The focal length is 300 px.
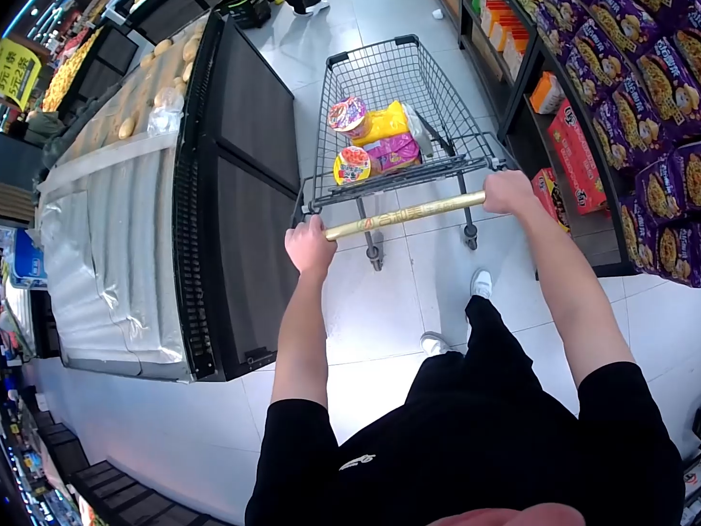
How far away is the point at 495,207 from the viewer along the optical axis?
47.8 cm

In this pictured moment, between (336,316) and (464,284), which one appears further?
(336,316)

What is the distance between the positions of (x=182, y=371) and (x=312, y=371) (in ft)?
2.008

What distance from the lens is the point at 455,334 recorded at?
136.4cm

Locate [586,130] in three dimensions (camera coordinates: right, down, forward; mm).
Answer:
(628, -373, 546)

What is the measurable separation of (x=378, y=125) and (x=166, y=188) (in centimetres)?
74.9

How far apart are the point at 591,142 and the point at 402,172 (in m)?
0.541

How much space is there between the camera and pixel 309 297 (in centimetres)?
48.0

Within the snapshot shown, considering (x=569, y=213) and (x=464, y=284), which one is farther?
(x=464, y=284)

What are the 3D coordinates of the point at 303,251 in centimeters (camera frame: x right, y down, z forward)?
(-9.2, -2.3, 57.6)

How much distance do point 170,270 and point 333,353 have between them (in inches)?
37.21

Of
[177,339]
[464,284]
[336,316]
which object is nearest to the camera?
[177,339]

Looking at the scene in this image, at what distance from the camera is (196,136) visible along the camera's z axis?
0.842 m

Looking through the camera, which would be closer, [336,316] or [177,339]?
[177,339]

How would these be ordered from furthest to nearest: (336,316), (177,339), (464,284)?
(336,316), (464,284), (177,339)

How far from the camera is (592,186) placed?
65.9 cm

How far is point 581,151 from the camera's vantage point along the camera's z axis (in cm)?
65.9

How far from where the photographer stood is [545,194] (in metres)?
0.975

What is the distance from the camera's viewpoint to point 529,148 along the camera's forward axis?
1.051m

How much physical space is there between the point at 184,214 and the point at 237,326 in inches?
15.15

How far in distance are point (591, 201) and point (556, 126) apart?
300 millimetres

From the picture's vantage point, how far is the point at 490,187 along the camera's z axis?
488mm

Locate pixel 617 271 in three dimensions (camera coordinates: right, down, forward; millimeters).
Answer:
(683, 21, 525)
